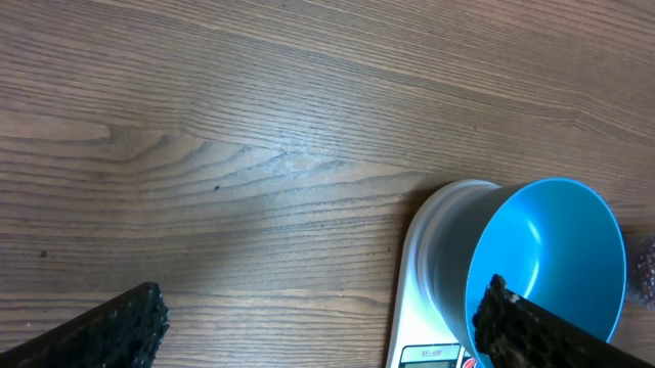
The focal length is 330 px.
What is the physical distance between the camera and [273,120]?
280 mm

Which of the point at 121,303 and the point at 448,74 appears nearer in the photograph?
the point at 121,303

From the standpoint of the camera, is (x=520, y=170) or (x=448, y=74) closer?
(x=448, y=74)

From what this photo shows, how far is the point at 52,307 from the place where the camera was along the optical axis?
0.760ft

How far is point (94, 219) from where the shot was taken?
0.239m

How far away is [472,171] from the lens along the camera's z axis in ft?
1.150

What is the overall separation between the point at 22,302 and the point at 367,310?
0.265 metres

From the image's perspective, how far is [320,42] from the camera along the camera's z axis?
292mm

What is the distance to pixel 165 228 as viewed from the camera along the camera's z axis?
0.254 metres

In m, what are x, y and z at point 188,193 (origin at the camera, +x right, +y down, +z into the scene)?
(-0.110, 0.007, 0.259)

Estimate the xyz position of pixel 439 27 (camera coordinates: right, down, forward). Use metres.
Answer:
(0.111, -0.159, 0.333)

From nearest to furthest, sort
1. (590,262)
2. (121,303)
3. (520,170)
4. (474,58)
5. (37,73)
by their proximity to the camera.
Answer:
1. (121,303)
2. (37,73)
3. (590,262)
4. (474,58)
5. (520,170)

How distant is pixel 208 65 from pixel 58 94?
0.339 ft

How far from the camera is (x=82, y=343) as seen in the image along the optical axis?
6.5cm

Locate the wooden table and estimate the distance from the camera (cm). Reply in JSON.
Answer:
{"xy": [257, 153], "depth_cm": 27.6}

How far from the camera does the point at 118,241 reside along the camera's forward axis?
0.800 ft

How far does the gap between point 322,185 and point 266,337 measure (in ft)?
0.458

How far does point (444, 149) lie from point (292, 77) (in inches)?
6.63
